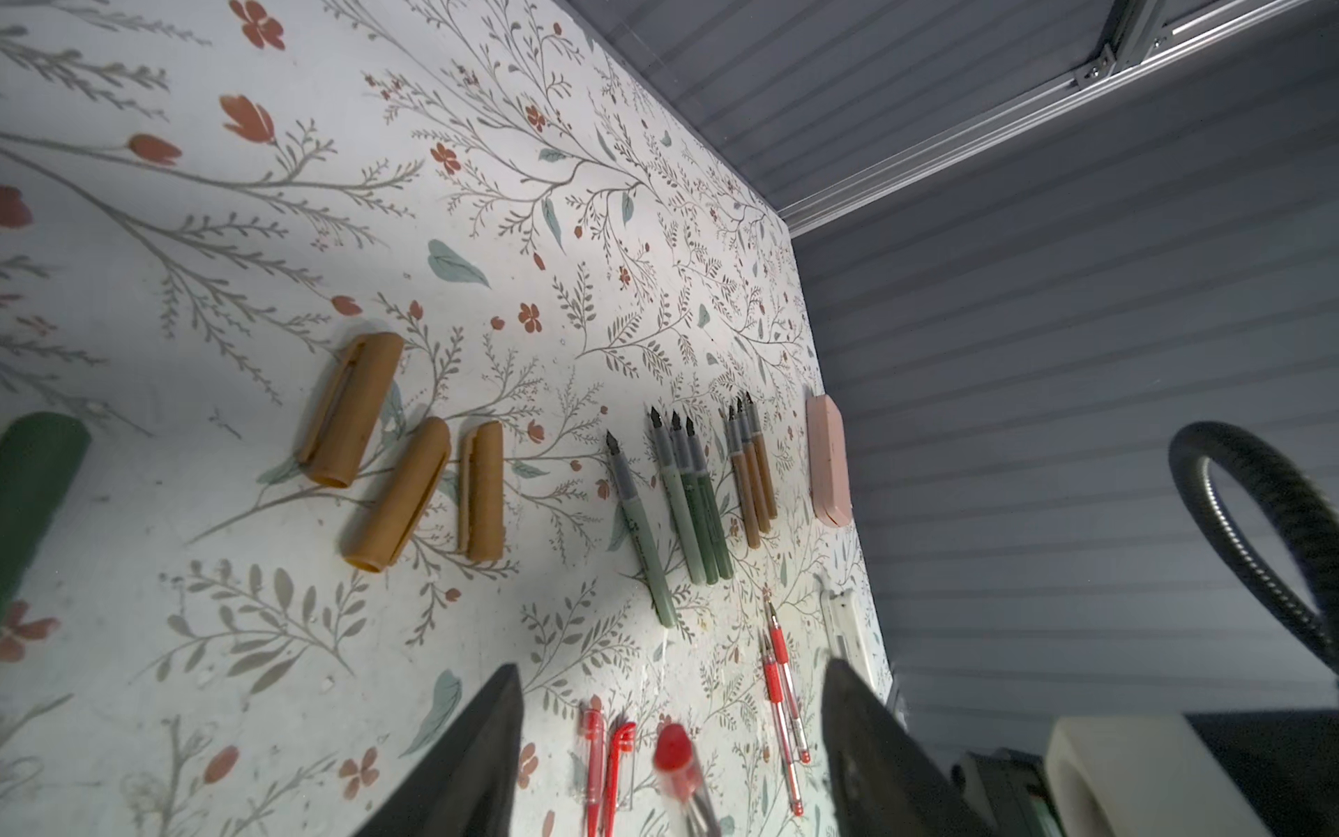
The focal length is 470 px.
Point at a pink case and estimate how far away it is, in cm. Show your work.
Location: (830, 483)
Opposite edges: (820, 396), (834, 527)
Span in pixels = √((834 − 820)² + (527 − 396)²) = 132 px
Real span ≈ 16.5 cm
Distance from the camera = focal length × real span / span in pixels = 470 × 16.5 / 132 = 58.8 cm
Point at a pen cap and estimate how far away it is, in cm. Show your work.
Location: (341, 428)
Opposite edges: (318, 483), (383, 333)
Span in pixels = √((383 − 318)² + (483 − 333)²) = 163 px
Real span ≈ 5.6 cm
Distance from the camera = focal length × real span / span in pixels = 470 × 5.6 / 163 = 16.1 cm
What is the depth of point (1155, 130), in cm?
59.0
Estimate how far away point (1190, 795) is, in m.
0.07
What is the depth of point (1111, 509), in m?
0.62
